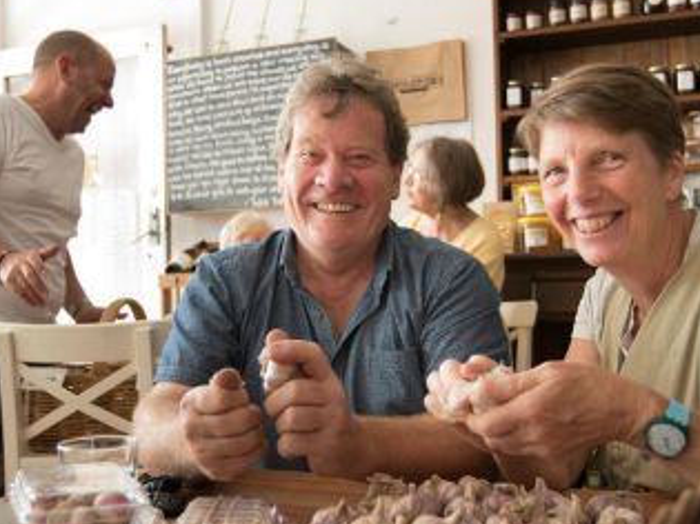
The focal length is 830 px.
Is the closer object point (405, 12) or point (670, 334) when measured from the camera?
point (670, 334)

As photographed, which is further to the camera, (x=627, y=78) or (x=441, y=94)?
(x=441, y=94)

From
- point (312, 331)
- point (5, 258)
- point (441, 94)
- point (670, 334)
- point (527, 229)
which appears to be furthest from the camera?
point (441, 94)

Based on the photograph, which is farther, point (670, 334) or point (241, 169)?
point (241, 169)

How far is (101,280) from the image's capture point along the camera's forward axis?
5.11 m

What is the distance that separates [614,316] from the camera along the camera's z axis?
4.54 feet

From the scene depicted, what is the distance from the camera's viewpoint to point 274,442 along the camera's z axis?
131 cm

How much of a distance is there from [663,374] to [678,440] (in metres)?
0.30

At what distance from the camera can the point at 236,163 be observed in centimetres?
465

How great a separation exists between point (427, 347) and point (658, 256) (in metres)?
0.38

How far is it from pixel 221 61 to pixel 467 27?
1.39 metres

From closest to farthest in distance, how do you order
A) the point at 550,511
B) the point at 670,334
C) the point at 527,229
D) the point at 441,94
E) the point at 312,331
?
the point at 550,511
the point at 670,334
the point at 312,331
the point at 527,229
the point at 441,94

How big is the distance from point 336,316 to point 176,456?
0.43 metres

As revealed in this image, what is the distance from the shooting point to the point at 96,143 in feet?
16.8

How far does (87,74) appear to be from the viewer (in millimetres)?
2490

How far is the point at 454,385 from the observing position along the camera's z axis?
91 centimetres

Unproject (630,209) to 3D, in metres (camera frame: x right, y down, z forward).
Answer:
(0.41, -0.08, 1.21)

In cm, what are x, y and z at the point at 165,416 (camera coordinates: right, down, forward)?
(-26, 22, 119)

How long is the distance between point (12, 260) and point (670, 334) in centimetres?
157

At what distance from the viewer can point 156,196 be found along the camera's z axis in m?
4.90

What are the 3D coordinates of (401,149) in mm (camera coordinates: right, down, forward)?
(91, -201, 1477)

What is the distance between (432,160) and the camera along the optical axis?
2.86m

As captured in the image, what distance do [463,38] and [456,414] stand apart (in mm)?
3729
